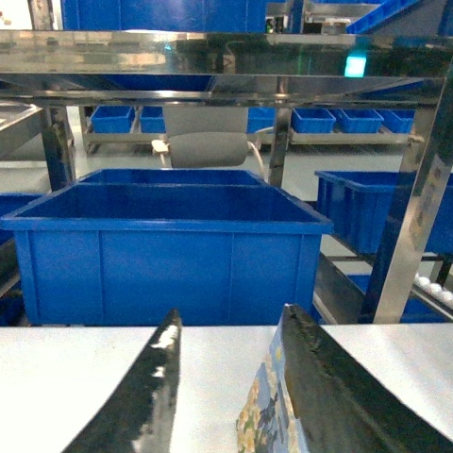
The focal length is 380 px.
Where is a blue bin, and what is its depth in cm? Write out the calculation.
Position in the image: (111, 254)
Edges: (18, 254), (317, 254)
Size in the image = 317 - 18 = 299 px
Real size ~ 42.6 cm
Distance from the camera = focal length * real size / size in the image = 380 * 42.6 / 299 = 54.1 cm
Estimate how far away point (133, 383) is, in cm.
7.2
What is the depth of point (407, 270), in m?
0.475
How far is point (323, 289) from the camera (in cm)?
72.1
